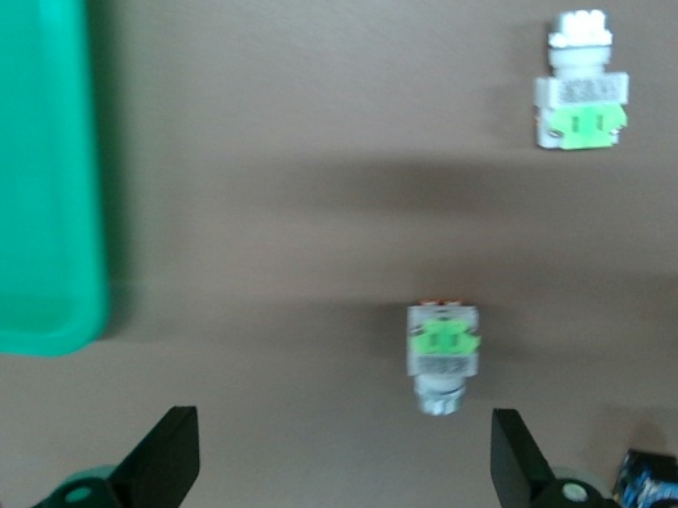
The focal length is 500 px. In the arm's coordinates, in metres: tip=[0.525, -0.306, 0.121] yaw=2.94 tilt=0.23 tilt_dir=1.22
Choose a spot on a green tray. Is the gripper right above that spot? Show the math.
Green tray: pixel (21, 175)
Where the gripper would land: (367, 268)
Error right in the picture: about -0.194 m
Error up in the picture: about 0.057 m
Picture right, in the arm's axes = (cos(yaw), sin(yaw)) = (cos(2.94), sin(2.94)) = (-0.980, 0.200)
Picture up, in the arm's axes = (-sin(yaw), cos(yaw)) = (-0.200, -0.980)
Move = error right * picture right + error up * picture up = -0.194 * (-0.980, 0.200) + 0.057 * (-0.200, -0.980) = (0.179, -0.095) m
Goal = tip + move = (0.525, -0.306) + (0.179, -0.095) = (0.704, -0.401) m
Distance to move = sqrt(0.179^2 + (-0.095)^2) = 0.203 m
Lined up (within 0.02 m)? 0.203 >= 0.02, so no
